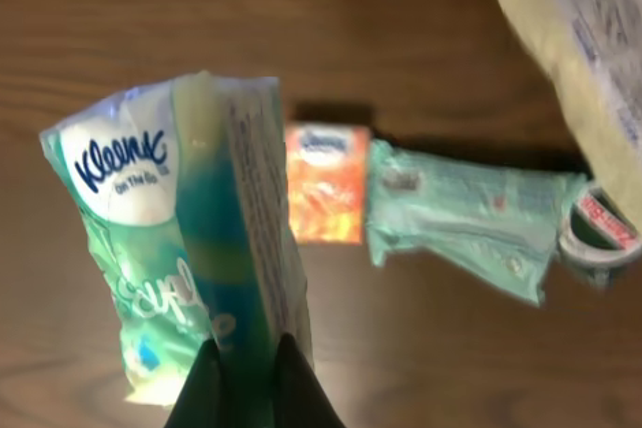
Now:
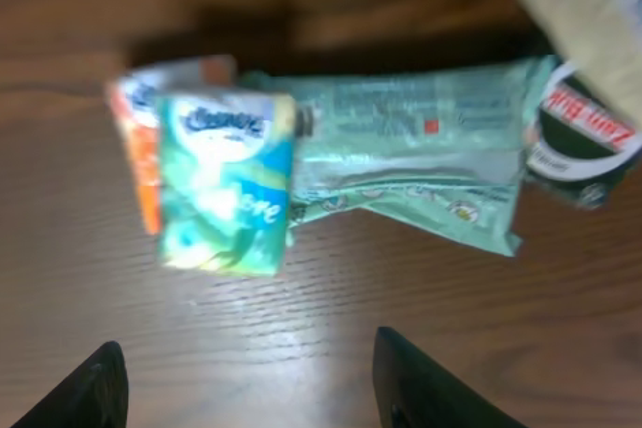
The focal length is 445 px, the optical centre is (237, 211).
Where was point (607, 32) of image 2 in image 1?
[624, 166]
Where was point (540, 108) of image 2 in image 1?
[573, 206]
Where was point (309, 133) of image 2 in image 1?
[413, 188]
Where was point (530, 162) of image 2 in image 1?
[560, 241]
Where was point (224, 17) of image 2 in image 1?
[368, 99]
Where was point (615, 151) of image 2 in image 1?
[619, 247]
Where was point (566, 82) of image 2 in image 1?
[593, 195]
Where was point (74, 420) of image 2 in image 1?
on the gripper
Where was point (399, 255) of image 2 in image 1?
[449, 293]
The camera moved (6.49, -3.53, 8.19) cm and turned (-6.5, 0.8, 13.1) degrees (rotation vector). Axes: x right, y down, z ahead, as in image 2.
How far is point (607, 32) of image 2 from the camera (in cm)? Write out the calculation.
In image 1: (624, 166)
Lens distortion: small
With the camera's turn undone = (624, 166) rotated by (6.5, -0.8, -13.1) degrees = (598, 27)
Shift in x = 598 - 607 = -9 px, too small to triangulate
Depth ~ 14.2 cm
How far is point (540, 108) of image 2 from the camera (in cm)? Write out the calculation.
In image 1: (573, 206)
Lens distortion: small
With the camera's turn undone = (573, 206) rotated by (6.5, -0.8, -13.1) degrees = (553, 80)
Shift in y = 80 - 108 = -28 px
Pixels from centre = 80 - 211 = -131 px
Depth = (focal length * move down - pixels from centre * move ahead) / shift = (445 * (-3.53) - (-131) * 8.19) / (-28) = (-1570.85 - (-1072.89)) / (-28) = -497.96 / (-28) = 17.8 cm
